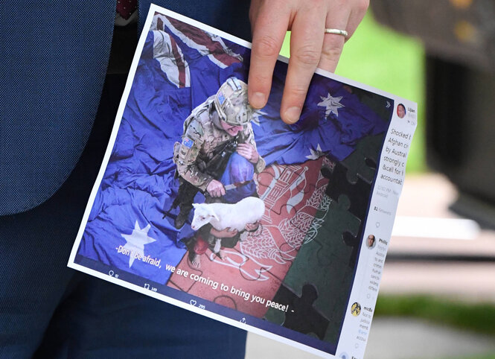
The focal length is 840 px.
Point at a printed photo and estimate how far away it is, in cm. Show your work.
Pixel: (237, 188)
Edges: (132, 77), (353, 313)
Size in pixels = sqrt((353 - 132)**2 + (313 - 77)**2) = 323 px
Actual size ~ 24.7 cm
Distance = focal length * actual size / size in pixels = 840 * 24.7 / 323 = 64.2 cm
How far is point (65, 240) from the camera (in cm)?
65.1
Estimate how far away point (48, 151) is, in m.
0.612
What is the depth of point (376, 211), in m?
0.667
